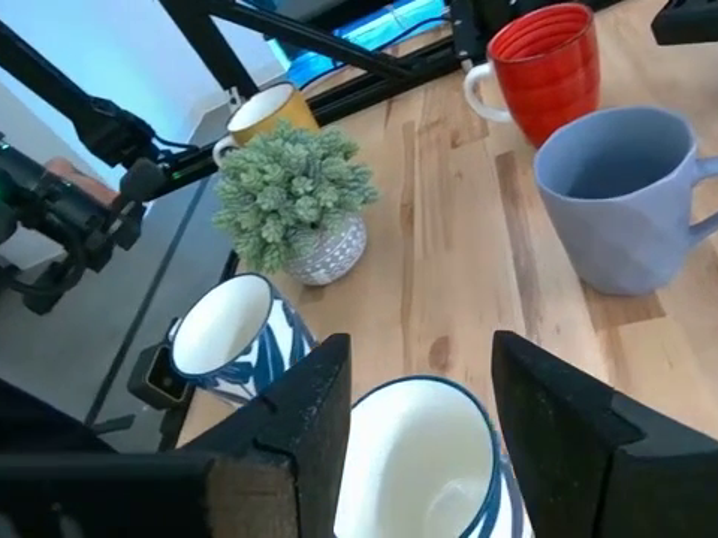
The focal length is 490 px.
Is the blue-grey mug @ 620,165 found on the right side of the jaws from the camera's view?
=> Yep.
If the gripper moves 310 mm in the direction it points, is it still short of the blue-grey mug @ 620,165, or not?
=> Nope.
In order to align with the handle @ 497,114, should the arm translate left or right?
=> Should be right.
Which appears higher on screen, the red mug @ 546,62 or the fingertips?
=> In the image, the red mug @ 546,62 appears higher than the fingertips.
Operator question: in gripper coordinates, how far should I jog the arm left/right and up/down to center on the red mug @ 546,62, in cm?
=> The gripper should go 12.2 cm to the right and 7.6 cm up.
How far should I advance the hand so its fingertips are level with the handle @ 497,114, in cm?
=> Close to 38.8 cm.
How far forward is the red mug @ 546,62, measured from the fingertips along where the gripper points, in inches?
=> Something like 12.7 in.
